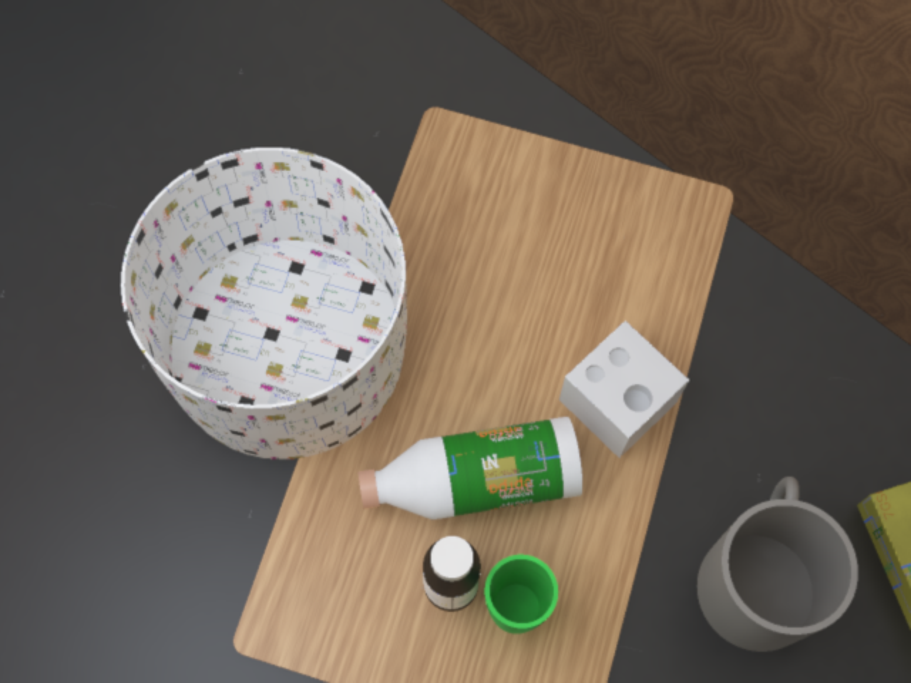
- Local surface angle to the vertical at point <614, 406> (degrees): 90
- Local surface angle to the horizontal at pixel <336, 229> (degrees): 87
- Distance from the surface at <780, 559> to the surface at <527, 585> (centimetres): 21
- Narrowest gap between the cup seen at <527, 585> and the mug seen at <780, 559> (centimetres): 12
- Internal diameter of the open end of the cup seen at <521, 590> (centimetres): 5
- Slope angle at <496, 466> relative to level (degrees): 11
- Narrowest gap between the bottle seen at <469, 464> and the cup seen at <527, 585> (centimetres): 5
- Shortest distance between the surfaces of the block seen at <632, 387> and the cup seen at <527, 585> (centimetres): 12
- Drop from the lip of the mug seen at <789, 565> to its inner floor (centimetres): 10
